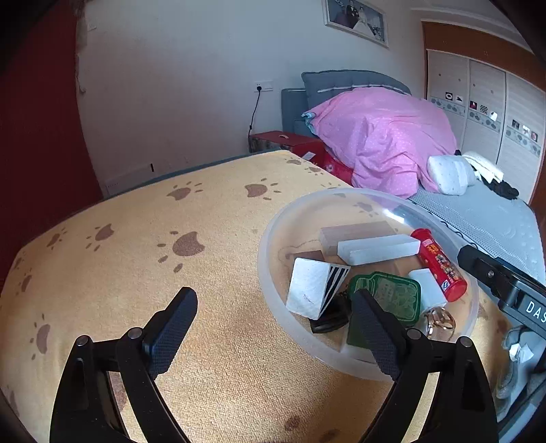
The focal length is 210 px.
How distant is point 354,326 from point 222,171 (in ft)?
1.138

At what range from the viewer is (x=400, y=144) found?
2.774ft

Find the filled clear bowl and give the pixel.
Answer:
[296, 237]

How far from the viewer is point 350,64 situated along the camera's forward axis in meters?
1.505

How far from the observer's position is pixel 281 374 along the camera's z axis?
123 millimetres

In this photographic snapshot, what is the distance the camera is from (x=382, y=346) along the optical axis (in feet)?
0.227

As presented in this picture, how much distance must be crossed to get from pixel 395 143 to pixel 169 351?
1136 millimetres

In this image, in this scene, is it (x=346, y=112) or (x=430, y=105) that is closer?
(x=346, y=112)

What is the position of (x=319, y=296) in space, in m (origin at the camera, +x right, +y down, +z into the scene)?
(0.031, 0.044, 0.136)

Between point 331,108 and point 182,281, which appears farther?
point 331,108

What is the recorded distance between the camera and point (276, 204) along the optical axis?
0.288m

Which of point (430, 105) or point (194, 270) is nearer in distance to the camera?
point (194, 270)

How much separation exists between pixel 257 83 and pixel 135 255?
159.0cm

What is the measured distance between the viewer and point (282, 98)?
1.456m

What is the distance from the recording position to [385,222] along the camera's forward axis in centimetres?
25.1

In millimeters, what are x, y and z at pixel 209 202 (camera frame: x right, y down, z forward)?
(-94, -43, 297)

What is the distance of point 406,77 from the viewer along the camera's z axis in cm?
188.6

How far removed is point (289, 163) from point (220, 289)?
0.987 feet
